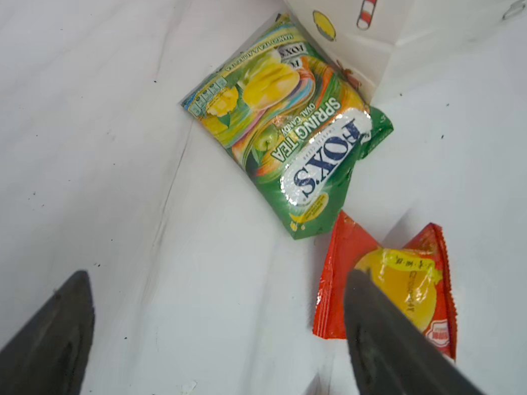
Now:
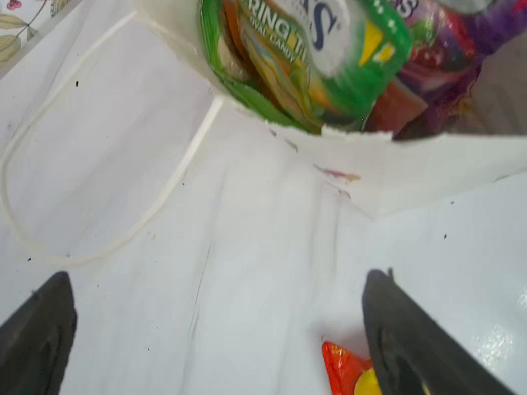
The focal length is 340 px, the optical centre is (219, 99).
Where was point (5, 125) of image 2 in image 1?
out of view
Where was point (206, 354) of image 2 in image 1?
[174, 268]
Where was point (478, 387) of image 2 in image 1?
on the gripper
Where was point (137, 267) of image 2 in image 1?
[89, 172]
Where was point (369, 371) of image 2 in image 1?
[377, 262]
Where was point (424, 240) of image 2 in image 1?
[421, 140]
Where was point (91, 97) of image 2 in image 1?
out of view
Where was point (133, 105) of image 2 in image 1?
out of view
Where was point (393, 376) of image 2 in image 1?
on the gripper
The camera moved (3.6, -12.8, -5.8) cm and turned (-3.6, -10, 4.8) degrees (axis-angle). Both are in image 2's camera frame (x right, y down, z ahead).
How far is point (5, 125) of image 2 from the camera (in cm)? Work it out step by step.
Same point in image 1: out of view, so can't triangulate
Depth ≈ 48.9 cm
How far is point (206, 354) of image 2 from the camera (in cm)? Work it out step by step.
Same point in image 1: (174, 268)
Lens distortion: small, but non-square pixels can throw off triangulation
Depth ≈ 33.7 cm
